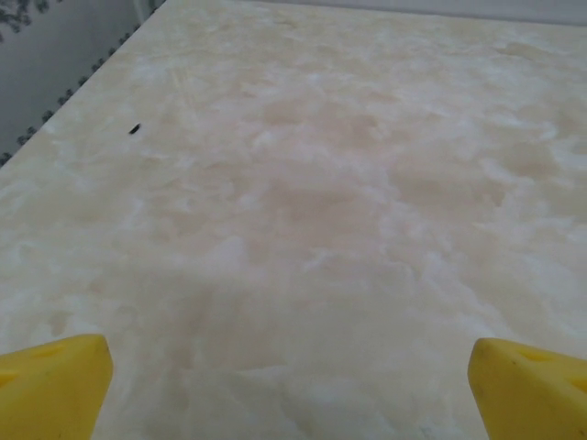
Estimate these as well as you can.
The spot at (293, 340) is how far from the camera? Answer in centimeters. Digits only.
17.5

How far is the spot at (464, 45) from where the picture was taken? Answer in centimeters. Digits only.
33.1

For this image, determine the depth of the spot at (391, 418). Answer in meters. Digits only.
0.154

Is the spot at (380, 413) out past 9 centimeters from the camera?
yes

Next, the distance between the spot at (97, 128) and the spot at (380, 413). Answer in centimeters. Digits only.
27.0

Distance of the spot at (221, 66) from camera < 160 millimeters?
no

